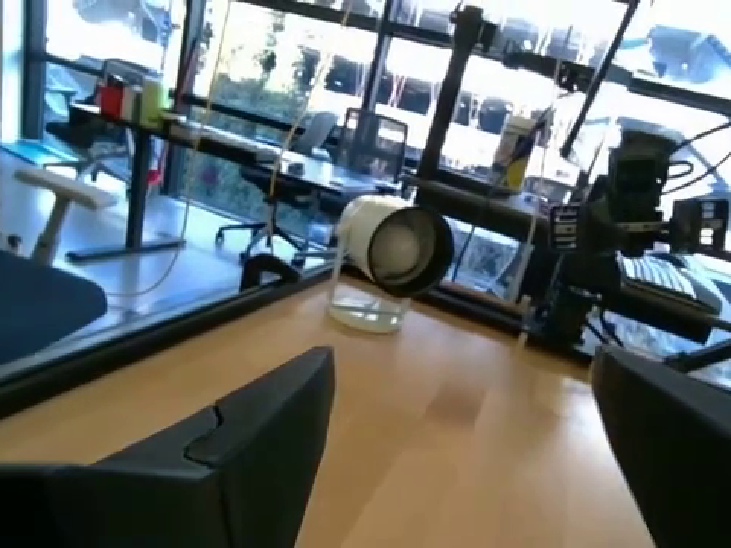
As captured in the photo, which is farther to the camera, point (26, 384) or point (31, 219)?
point (31, 219)

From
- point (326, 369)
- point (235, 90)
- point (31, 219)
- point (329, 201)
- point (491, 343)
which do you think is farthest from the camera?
point (235, 90)

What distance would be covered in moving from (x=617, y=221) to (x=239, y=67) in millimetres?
3274

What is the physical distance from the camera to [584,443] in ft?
1.607

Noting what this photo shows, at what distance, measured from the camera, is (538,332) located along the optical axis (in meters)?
0.723

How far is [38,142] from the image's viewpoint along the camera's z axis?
13.521 feet

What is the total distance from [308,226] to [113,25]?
2275 mm

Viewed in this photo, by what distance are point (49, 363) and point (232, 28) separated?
3395 millimetres

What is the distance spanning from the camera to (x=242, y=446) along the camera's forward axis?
66 millimetres

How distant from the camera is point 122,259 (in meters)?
3.087

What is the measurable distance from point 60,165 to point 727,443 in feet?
15.373

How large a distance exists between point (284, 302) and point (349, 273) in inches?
6.46

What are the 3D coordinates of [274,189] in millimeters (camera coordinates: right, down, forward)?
(-445, -419, 2497)

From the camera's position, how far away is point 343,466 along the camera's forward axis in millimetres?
380

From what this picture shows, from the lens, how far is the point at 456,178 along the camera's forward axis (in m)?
1.217

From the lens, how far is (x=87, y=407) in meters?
0.378

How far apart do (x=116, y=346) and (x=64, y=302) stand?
107.6 centimetres

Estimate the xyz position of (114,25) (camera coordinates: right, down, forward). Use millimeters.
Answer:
(-1780, -1778, 3660)

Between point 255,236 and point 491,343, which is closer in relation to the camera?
point 491,343

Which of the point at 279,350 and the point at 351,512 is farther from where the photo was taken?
the point at 279,350

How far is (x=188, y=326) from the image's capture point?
51.0 cm

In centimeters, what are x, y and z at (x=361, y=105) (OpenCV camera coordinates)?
(-1.9, -106.7, 314.7)

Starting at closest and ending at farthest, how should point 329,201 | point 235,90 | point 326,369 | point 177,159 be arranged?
point 326,369 → point 329,201 → point 235,90 → point 177,159
